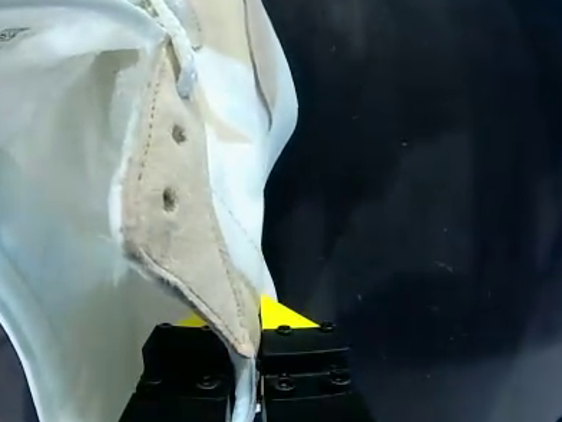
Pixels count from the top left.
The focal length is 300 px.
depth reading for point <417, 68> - 0.161m
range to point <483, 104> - 0.154m
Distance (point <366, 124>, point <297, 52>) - 0.063m
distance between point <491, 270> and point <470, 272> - 0.016m
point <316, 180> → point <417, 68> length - 0.098m
